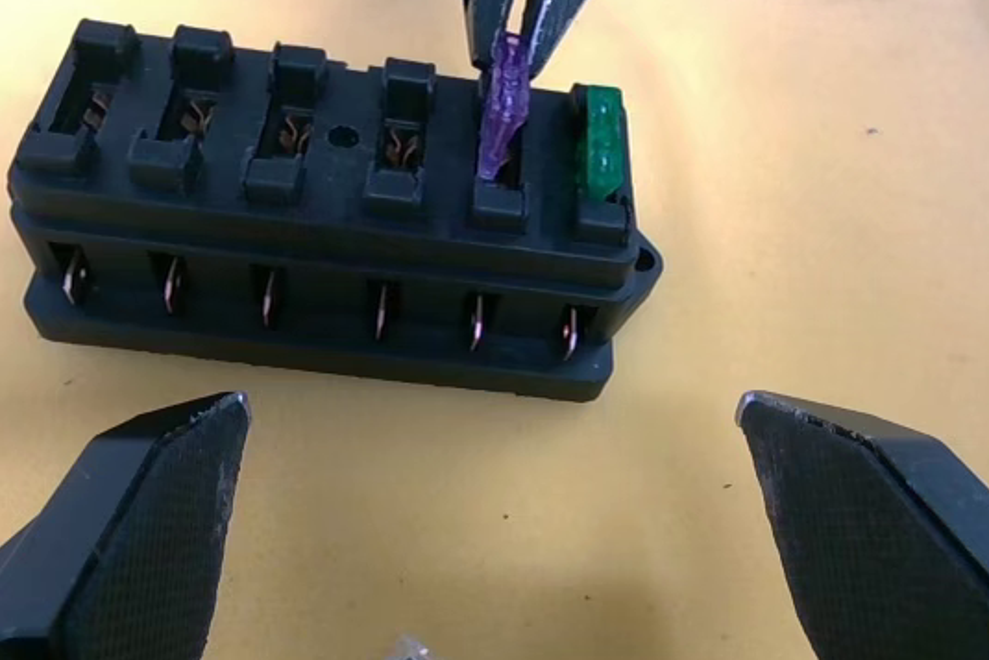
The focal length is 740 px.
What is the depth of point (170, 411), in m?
0.086
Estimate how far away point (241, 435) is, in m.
0.096
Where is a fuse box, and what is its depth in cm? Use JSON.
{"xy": [333, 213], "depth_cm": 10.7}
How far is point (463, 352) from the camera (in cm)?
12.1
